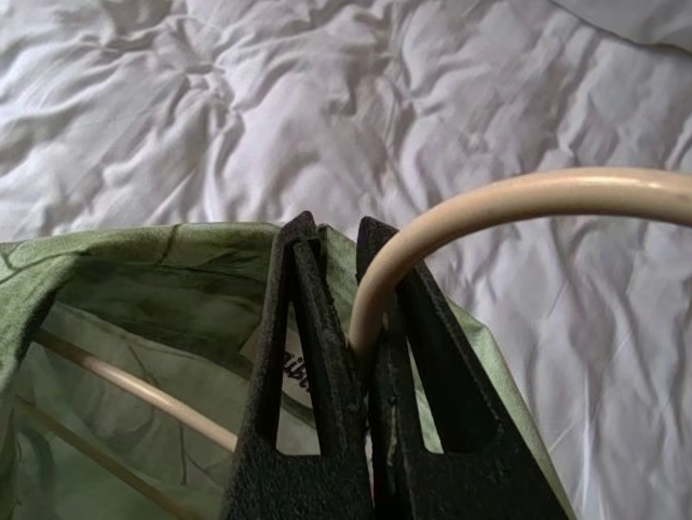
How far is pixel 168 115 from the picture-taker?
1.892ft

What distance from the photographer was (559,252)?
643 millimetres

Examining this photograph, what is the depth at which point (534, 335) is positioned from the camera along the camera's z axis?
1.957ft

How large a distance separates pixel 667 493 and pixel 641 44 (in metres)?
0.49

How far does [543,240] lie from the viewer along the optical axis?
2.109 ft

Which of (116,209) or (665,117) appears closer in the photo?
(116,209)

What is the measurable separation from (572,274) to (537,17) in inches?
12.01

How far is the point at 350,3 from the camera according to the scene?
0.70 meters

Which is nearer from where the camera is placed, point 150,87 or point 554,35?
point 150,87

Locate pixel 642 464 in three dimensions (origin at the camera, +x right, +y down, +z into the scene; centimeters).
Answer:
(23.7, 16.4, 57.7)

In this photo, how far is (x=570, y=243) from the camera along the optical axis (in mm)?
651

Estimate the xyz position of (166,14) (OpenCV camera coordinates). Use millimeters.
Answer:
(-162, -221, 621)

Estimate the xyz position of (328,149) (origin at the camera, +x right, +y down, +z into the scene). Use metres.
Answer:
(-0.016, -0.096, 0.612)

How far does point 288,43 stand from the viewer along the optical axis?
649mm

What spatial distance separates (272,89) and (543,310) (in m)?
0.30

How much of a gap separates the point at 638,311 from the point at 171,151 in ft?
1.42

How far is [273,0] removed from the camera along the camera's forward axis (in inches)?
26.25

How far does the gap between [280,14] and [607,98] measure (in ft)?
1.15

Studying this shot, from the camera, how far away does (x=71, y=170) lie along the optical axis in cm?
52.7

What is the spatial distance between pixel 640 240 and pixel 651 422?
17.5cm

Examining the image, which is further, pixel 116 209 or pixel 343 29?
pixel 343 29
